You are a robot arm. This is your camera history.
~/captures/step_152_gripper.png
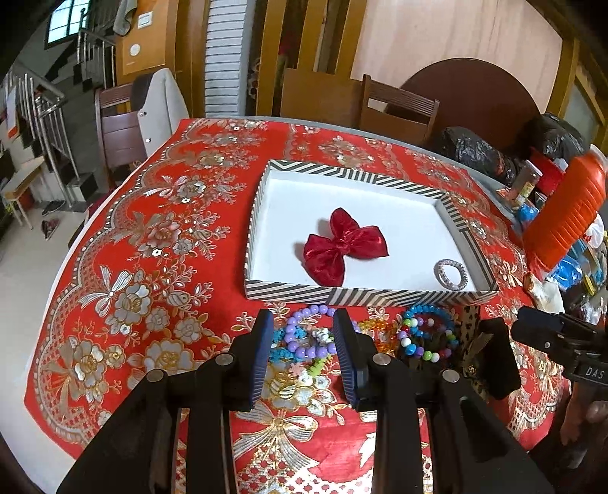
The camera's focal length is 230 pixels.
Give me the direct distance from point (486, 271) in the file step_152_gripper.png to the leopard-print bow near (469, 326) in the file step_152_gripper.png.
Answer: roughly 11.6 cm
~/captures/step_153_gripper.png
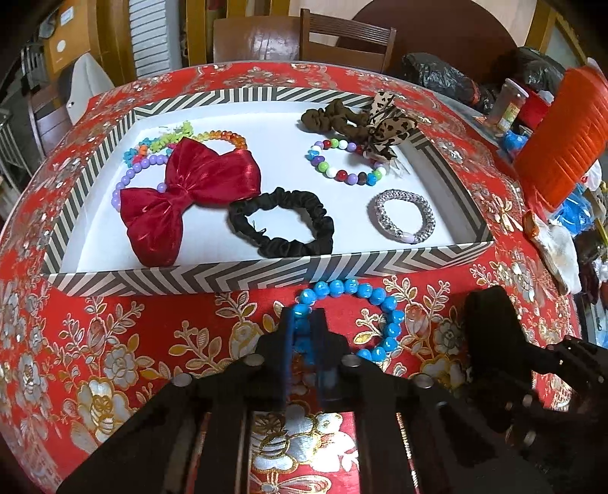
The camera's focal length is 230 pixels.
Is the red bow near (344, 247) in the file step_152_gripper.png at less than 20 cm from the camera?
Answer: no
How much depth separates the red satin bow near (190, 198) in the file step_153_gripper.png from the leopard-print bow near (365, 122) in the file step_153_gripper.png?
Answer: roughly 7.5 cm
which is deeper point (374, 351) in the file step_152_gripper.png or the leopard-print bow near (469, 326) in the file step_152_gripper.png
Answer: the leopard-print bow near (469, 326) in the file step_152_gripper.png
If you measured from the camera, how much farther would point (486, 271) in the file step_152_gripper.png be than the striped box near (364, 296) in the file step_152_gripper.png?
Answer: roughly 4.9 cm
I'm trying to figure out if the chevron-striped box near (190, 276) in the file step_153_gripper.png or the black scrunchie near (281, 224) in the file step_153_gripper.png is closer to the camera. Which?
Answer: the chevron-striped box
